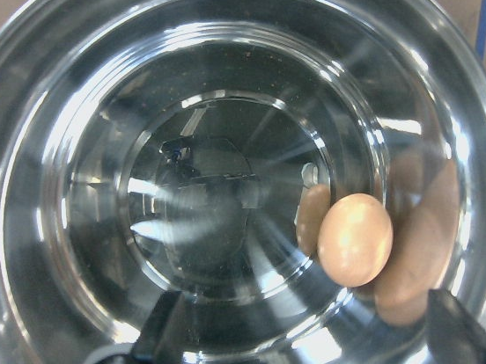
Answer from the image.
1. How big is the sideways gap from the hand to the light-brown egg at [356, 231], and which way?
36 millimeters right.
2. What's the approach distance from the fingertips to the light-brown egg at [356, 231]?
Roughly 75 millimeters.
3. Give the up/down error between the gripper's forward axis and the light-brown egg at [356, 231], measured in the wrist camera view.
5 millimeters up.
